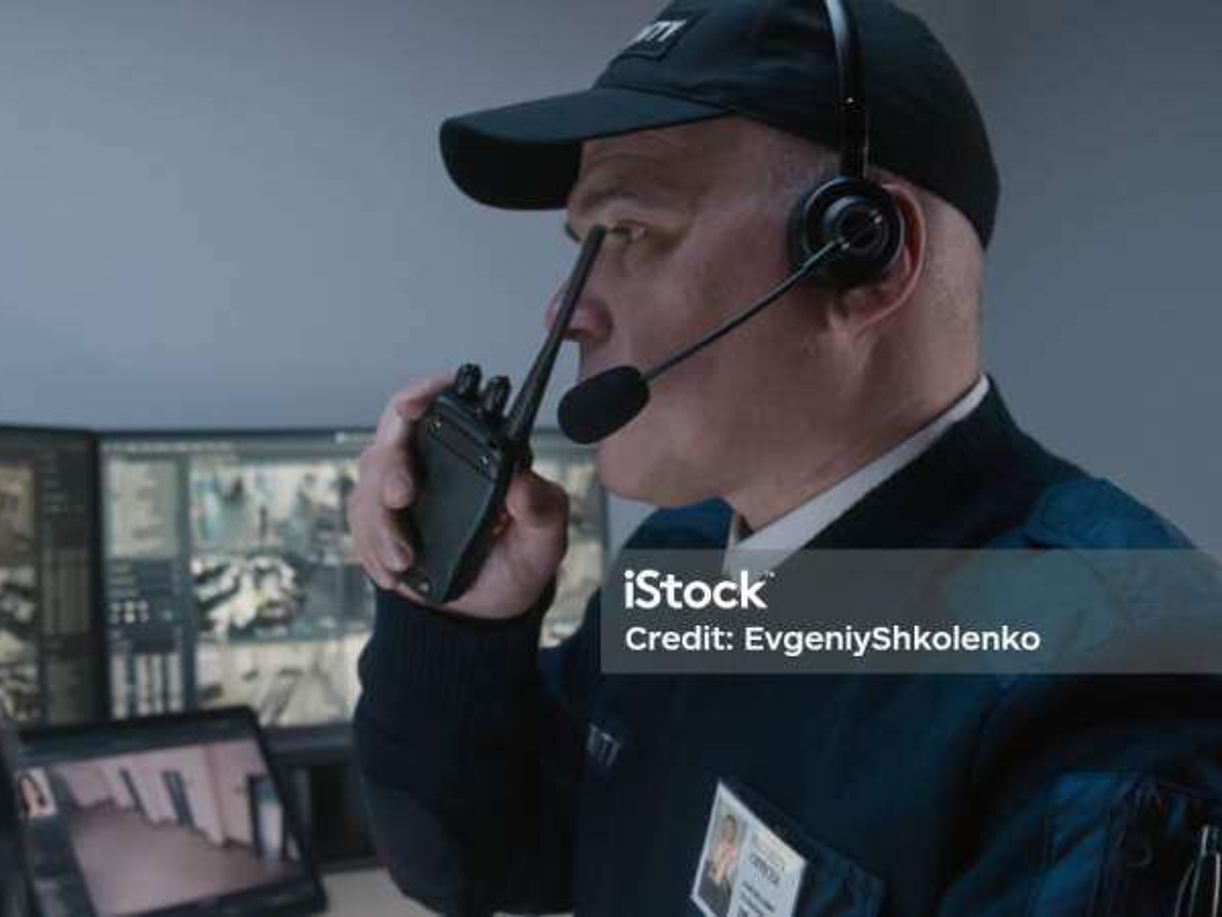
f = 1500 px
**Question:** Please work out how wide the headset ear cushion is.
a. 2.0 centimeters
b. 3.3 centimeters
c. 9.0 centimeters
d. 5.4 centimeters
**Answer:** d. 5.4 centimeters

**Question:** Could you tell me the width of the black walkie-talkie?
a. 8.9 centimeters
b. 13.6 centimeters
c. 3.8 centimeters
d. 5.8 centimeters
**Answer:** d. 5.8 centimeters

**Question:** Depth-wise, which is further back, the black walkie-talkie or the computer monitor at <267, 569>?
a. the black walkie-talkie
b. the computer monitor
**Answer:** b. the computer monitor

**Question:** how far away is the computer monitor at <267, 569> from the black walkie-talkie at <477, 457>
a. 20.3 centimeters
b. 12.2 centimeters
c. 33.7 centimeters
d. 56.0 centimeters
**Answer:** d. 56.0 centimeters

